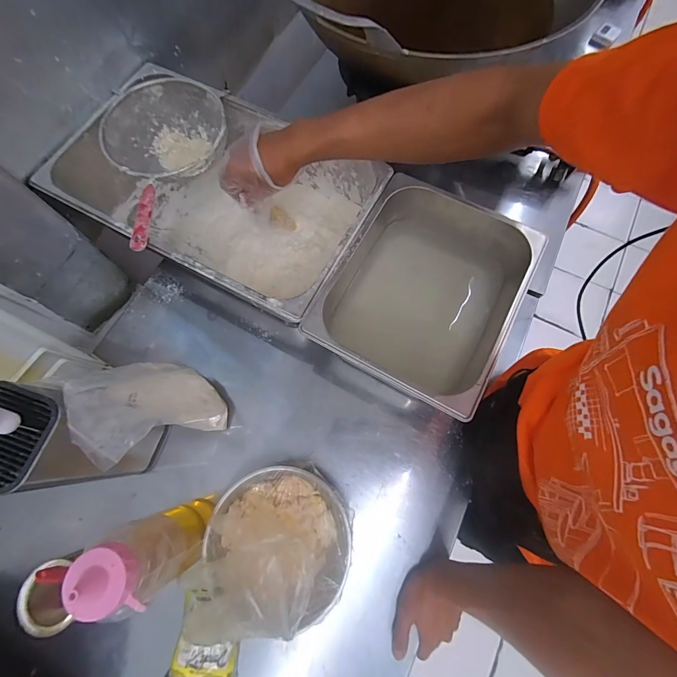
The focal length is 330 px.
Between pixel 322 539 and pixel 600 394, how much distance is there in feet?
1.337

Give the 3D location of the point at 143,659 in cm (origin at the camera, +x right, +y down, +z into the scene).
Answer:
(-28.4, 46.7, 47.4)

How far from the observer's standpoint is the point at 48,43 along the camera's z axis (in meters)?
0.487

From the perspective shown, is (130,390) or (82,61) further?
(82,61)

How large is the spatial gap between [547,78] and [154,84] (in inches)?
25.43

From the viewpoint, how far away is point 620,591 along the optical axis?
23.0 cm

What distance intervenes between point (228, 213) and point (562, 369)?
648 millimetres

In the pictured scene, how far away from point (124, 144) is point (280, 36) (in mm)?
541

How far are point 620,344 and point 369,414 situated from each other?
381 mm

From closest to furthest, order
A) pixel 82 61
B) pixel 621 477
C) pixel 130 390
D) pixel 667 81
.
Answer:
pixel 667 81, pixel 621 477, pixel 130 390, pixel 82 61

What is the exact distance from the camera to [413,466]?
541 millimetres

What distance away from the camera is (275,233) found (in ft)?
2.119

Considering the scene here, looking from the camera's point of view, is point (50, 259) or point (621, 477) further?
point (50, 259)

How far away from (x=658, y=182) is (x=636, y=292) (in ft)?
0.276

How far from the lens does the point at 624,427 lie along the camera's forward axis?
0.250 metres

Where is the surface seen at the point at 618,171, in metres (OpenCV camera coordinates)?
(0.223, -0.133, 0.259)

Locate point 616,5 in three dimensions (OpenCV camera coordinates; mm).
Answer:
(802, -961, 939)

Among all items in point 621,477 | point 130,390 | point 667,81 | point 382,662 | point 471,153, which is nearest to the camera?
point 667,81

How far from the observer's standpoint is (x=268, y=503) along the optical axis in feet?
1.551

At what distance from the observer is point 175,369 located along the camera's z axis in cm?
51.6

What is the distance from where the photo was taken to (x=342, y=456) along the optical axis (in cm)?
54.7

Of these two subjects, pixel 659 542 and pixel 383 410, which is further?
pixel 383 410

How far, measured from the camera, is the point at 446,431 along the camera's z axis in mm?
551
